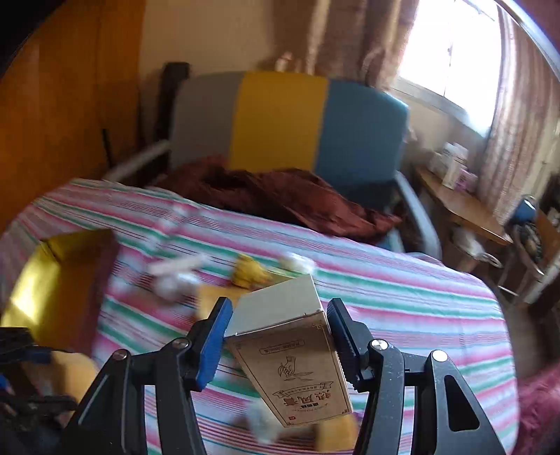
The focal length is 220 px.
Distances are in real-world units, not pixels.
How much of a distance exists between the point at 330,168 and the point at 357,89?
384 millimetres

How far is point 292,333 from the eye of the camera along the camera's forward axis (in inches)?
3.73

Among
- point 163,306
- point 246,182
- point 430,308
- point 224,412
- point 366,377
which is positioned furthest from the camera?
point 246,182

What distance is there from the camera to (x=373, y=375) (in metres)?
0.064

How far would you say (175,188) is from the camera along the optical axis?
0.584m

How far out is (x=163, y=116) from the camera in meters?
0.929

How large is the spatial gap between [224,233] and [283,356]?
1.183ft

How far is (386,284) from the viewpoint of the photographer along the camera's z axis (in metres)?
0.382

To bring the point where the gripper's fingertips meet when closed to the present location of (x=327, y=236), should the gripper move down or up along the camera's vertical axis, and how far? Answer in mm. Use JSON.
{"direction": "up", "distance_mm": 55}

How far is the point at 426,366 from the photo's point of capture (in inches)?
2.38

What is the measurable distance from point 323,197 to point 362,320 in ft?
1.093

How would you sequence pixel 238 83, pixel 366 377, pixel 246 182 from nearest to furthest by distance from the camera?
pixel 366 377 < pixel 246 182 < pixel 238 83

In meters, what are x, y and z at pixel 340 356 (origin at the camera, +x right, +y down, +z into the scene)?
(0.029, 0.052, 0.088)

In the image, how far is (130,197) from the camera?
499mm

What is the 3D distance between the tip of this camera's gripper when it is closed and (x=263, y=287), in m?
0.180

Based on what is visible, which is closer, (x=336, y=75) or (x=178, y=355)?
(x=178, y=355)

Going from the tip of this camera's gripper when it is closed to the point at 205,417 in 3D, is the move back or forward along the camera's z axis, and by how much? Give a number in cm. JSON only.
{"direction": "forward", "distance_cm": 5.9}

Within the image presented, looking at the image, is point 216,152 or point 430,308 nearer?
point 430,308

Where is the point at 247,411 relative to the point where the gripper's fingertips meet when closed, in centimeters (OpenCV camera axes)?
(-4.0, 16.8, 7.6)

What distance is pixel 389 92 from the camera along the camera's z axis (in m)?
0.742

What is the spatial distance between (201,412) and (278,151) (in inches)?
35.80

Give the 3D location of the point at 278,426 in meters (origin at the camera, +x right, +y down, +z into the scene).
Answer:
(-0.001, 0.191, 0.167)

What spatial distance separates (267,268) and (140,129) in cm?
153.0

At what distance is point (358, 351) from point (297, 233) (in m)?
0.392

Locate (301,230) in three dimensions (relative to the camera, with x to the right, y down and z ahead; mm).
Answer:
(50, -32, 468)

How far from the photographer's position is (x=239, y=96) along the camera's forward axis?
780 mm
